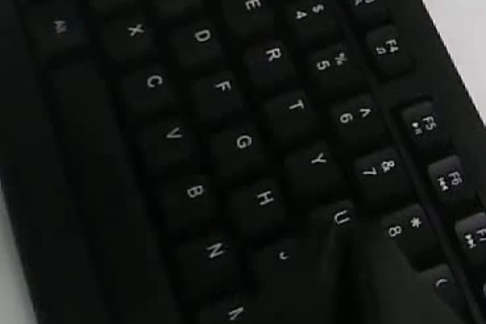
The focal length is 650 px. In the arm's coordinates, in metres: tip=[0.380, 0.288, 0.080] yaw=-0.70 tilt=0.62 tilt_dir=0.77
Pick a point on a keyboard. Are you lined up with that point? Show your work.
Keyboard: at (212, 63)
Where the gripper would land if it went straight down: (315, 295)
Offset right in the picture ~ -0.036 m
Offset up in the picture ~ 0.072 m
Picture right, in the arm's axes = (cos(yaw), sin(yaw)) = (cos(-0.70), sin(-0.70)) = (0.765, -0.644)
Picture up, in the arm's axes = (-sin(yaw), cos(yaw)) = (0.644, 0.765)
Move = offset right * picture right + offset up * picture up = -0.036 * (0.765, -0.644) + 0.072 * (0.644, 0.765) = (0.019, 0.078) m
Target = tip + move = (0.380, 0.288) + (0.019, 0.078) = (0.399, 0.366) m
Length of the move = sqrt(0.019**2 + 0.078**2) = 0.080 m
Lined up (within 0.02 m)? 0.080 >= 0.02, so no
